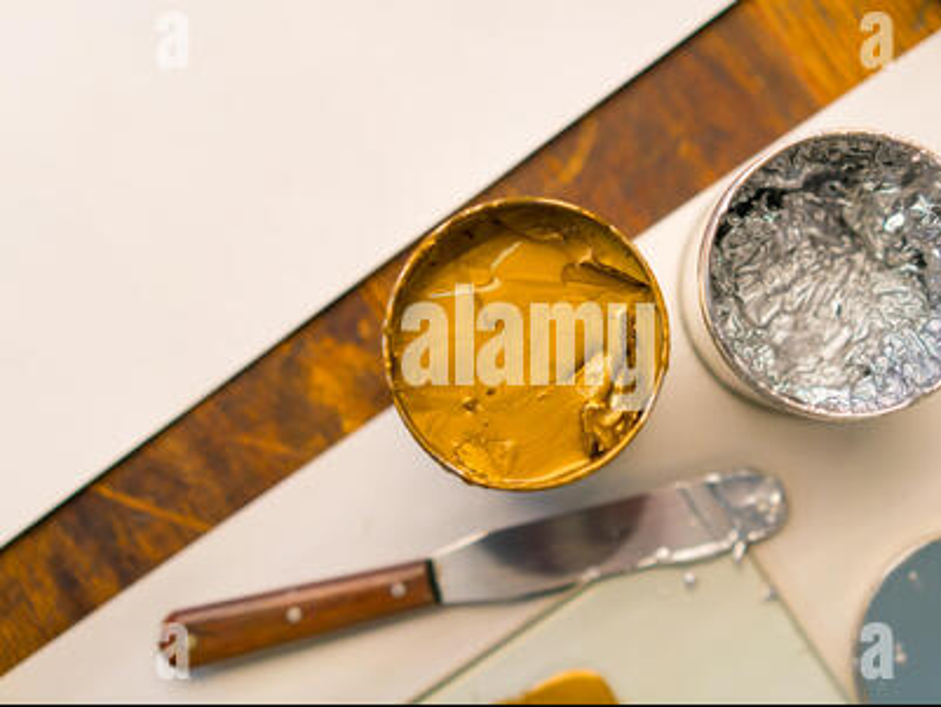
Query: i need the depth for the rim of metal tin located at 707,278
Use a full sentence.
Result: Along the camera's viewing axis, the rim of metal tin located at 707,278 is 373mm out.
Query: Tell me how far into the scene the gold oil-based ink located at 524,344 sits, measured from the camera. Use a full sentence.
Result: From where the picture was taken, the gold oil-based ink located at 524,344 is about 388mm away.
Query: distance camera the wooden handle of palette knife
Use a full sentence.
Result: The depth of the wooden handle of palette knife is 417mm.
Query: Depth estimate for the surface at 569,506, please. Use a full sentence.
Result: The picture puts the surface at 569,506 at a depth of 426mm.
